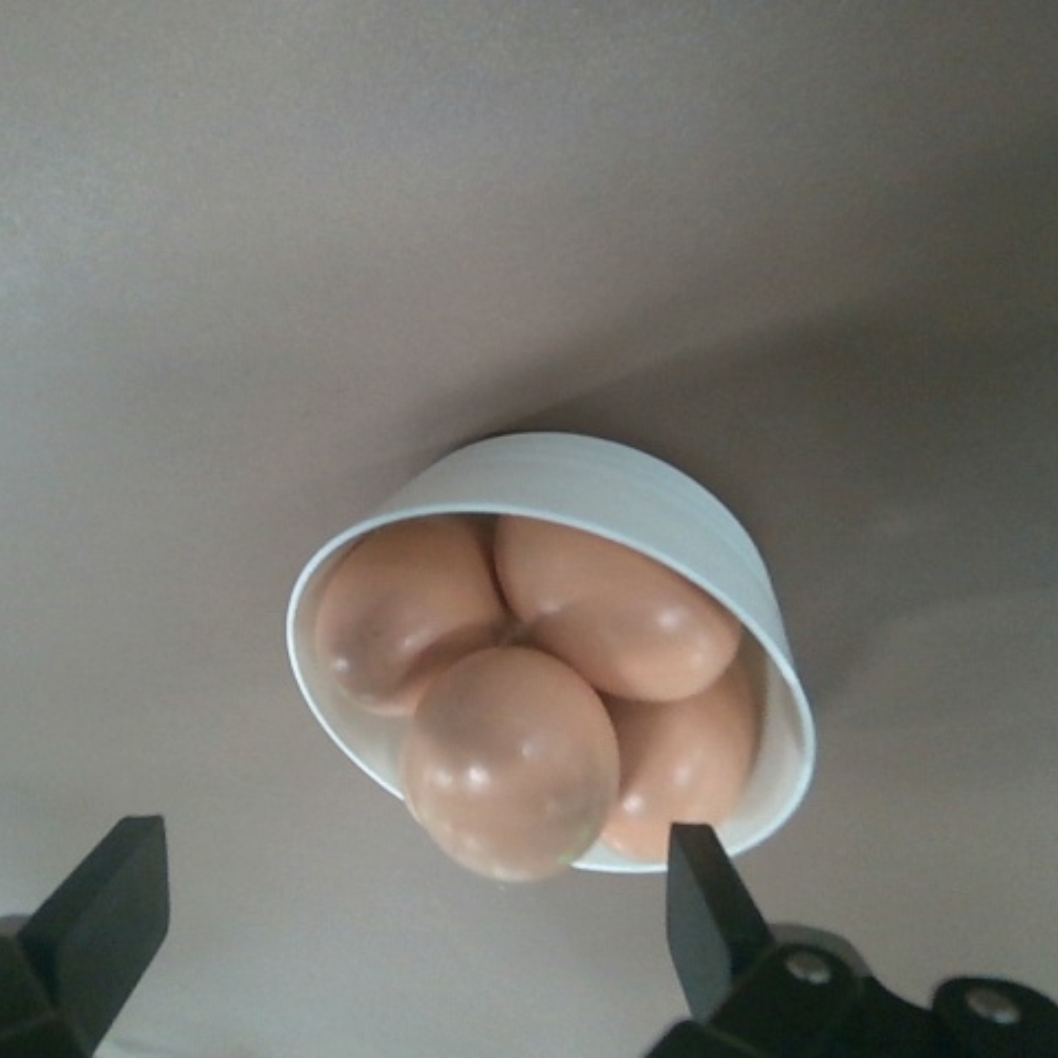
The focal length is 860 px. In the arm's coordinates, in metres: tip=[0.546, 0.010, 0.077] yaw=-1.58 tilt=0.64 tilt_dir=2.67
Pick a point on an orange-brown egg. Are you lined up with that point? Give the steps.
Orange-brown egg: pixel (411, 600)
Where the gripper would land if lowered straight down: (439, 808)
Gap right in the picture ≈ -0.017 m
Gap up in the picture ≈ 0.024 m
Picture right, in the arm's axes = (cos(yaw), sin(yaw)) = (cos(-1.58), sin(-1.58)) = (-0.009, -1.000)
Picture up, in the arm's axes = (-sin(yaw), cos(yaw)) = (1.000, -0.009)
Move = gap right × picture right + gap up × picture up = -0.017 × (-0.009, -1.000) + 0.024 × (1.000, -0.009) = (0.024, 0.017) m
New position = tip + move = (0.546, 0.010) + (0.024, 0.017) = (0.570, 0.027) m
Length of the move = √(0.024² + 0.017²) = 0.029 m
Lined up (within 0.02 m)? 0.029 ≥ 0.02, so no
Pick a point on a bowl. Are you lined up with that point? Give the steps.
Bowl: pixel (596, 486)
Where the gripper would land if lowered straight down: (439, 808)
Gap right in the picture ≈ 0.019 m
Gap up in the picture ≈ 0.052 m
Picture right, in the arm's axes = (cos(yaw), sin(yaw)) = (cos(-1.58), sin(-1.58)) = (-0.009, -1.000)
Picture up, in the arm's axes = (-sin(yaw), cos(yaw)) = (1.000, -0.009)
Move = gap right × picture right + gap up × picture up = 0.019 × (-0.009, -1.000) + 0.052 × (1.000, -0.009) = (0.052, -0.019) m
New position = tip + move = (0.546, 0.010) + (0.052, -0.019) = (0.598, -0.009) m
Length of the move = √(0.052² + (-0.019)²) = 0.055 m
Lined up (within 0.02 m)? 0.055 ≥ 0.02, so no
